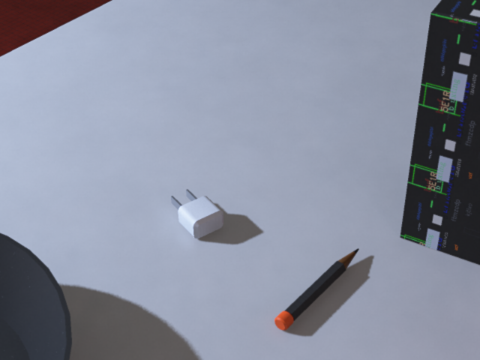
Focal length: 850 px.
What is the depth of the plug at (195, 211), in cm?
59.7
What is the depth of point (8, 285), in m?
0.525
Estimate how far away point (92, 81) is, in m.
0.753
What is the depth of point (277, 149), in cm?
67.0
